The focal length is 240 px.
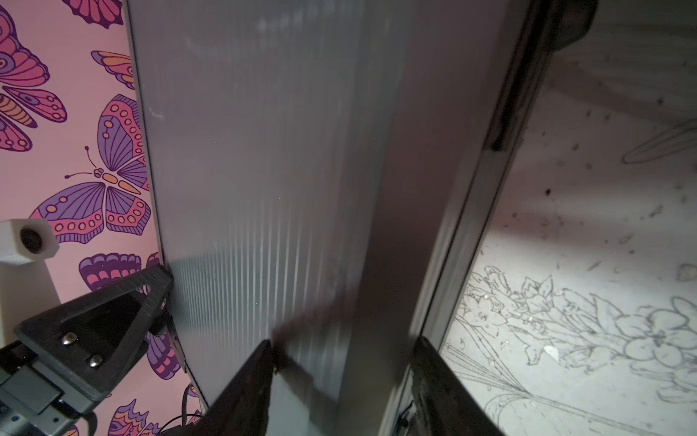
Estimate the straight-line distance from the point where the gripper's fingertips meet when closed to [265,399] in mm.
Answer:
30

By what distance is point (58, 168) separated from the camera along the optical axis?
0.443 m

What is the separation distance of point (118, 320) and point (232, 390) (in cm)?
18.8

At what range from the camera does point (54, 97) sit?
1.420 feet

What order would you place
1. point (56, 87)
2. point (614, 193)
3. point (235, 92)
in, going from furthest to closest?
point (56, 87) → point (614, 193) → point (235, 92)

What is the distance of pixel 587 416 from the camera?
0.381ft

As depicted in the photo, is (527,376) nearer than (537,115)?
No

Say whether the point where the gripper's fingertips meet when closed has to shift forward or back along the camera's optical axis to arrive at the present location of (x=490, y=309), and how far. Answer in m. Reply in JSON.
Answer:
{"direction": "forward", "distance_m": 0.040}

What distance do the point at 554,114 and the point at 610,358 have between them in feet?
0.336

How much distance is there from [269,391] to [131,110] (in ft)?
2.124

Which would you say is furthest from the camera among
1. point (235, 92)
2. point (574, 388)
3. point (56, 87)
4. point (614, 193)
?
point (56, 87)

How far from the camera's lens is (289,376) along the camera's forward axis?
94 millimetres

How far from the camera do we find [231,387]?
0.070 metres

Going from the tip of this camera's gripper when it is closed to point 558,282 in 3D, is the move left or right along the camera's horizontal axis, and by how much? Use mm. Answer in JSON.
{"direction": "right", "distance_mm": 100}

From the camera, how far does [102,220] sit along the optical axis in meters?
0.492

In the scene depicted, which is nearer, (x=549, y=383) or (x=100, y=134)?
(x=549, y=383)

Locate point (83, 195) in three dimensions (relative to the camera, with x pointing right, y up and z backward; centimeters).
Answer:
(-49.6, 3.2, -46.9)

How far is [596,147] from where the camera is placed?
98mm

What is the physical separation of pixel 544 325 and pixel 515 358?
0.082 ft

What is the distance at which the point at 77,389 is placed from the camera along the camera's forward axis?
6.32 inches

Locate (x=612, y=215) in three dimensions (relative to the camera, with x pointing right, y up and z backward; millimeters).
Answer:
(109, -1, -99)

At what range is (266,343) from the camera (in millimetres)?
90

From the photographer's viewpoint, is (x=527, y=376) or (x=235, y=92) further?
(x=527, y=376)

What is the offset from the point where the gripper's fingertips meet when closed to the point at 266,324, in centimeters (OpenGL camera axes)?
(-3.2, 0.7, -0.8)

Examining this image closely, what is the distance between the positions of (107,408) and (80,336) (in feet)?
1.874

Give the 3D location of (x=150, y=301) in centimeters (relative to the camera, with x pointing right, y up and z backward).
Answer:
(-15.0, -6.4, -19.1)

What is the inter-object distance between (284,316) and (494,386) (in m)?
0.134
